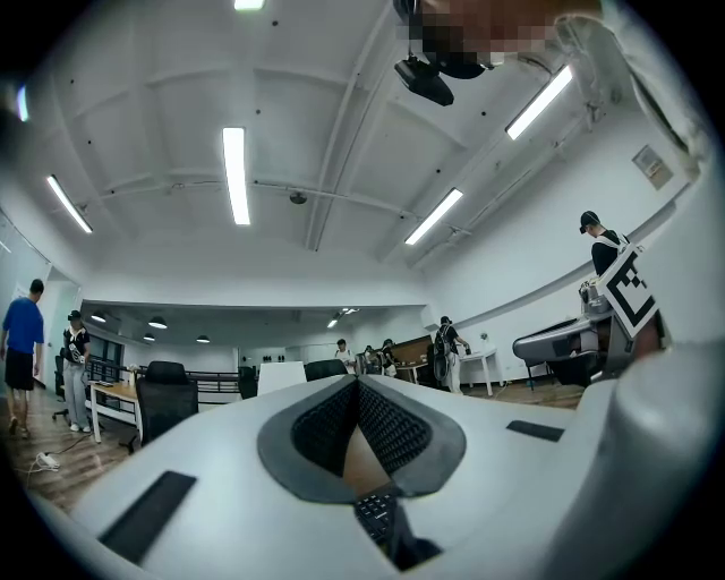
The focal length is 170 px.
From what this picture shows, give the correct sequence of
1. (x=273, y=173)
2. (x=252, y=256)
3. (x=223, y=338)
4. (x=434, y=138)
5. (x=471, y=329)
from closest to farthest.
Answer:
(x=434, y=138) → (x=273, y=173) → (x=252, y=256) → (x=471, y=329) → (x=223, y=338)

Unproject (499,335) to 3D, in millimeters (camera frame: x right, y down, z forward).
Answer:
(2780, 921, 2831)

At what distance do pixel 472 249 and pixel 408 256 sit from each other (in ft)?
5.25

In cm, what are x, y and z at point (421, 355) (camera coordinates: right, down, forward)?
(176.4, 188.7, 461.8)

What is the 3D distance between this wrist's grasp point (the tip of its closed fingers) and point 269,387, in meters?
0.39

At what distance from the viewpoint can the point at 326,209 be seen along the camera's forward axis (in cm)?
270.5

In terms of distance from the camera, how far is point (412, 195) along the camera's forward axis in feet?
8.99

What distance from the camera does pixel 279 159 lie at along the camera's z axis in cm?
191.6

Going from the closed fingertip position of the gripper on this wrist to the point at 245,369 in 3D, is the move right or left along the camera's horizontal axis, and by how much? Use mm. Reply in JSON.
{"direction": "left", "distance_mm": 1461}

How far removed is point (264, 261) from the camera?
3.03 metres

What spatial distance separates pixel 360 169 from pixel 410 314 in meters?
4.38

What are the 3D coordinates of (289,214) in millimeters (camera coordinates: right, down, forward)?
(-1307, -1384, 2825)

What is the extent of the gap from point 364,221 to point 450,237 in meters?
1.77

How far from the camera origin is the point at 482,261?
3.14m

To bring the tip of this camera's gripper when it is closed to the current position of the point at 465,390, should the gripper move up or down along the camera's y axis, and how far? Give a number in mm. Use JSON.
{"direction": "down", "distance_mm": 2171}

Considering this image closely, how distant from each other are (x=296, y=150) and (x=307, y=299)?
2.45 m

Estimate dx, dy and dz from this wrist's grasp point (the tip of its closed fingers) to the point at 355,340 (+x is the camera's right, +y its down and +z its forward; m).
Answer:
(-0.221, 1.712, 5.735)

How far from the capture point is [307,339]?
5.18m

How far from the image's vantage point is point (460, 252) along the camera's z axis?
360.0 cm

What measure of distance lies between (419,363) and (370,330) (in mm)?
2190

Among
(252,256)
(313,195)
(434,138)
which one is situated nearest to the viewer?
(434,138)

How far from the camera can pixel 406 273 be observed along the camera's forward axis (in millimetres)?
4401

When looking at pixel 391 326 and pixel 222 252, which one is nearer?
pixel 222 252

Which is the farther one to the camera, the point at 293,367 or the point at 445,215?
the point at 445,215

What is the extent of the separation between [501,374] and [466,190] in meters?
3.62

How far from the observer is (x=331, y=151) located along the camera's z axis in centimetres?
181.6

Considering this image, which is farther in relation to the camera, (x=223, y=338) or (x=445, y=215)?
(x=223, y=338)
